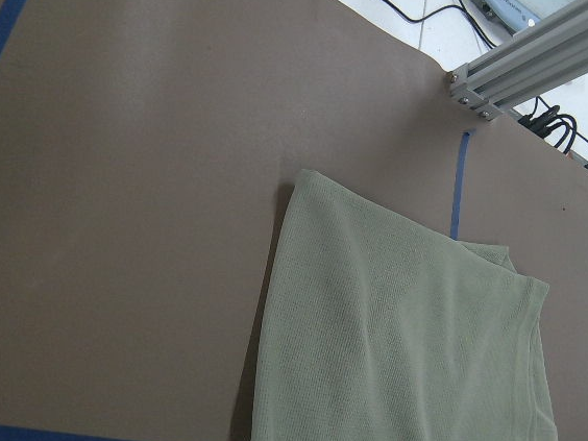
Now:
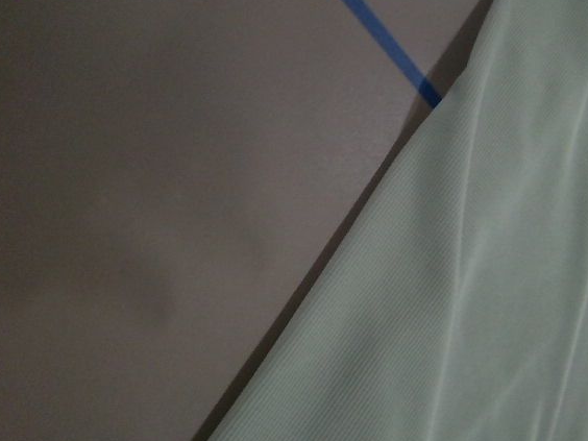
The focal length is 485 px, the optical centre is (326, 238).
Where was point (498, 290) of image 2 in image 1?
out of view
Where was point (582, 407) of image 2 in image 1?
out of view
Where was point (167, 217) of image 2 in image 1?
out of view
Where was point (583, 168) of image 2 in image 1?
[404, 383]
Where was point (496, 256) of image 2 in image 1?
out of view
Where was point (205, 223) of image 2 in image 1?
out of view
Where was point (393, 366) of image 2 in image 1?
out of view
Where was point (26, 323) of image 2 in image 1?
out of view
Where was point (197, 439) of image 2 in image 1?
out of view
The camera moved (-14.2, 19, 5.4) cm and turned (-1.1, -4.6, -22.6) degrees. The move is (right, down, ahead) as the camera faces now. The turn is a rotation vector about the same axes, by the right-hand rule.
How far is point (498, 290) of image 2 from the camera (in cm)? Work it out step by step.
Match in image 1: out of view, so can't triangulate
Depth ≈ 31.6 cm
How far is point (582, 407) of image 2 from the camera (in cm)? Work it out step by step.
Match in image 1: out of view, so can't triangulate
Depth ≈ 37.2 cm
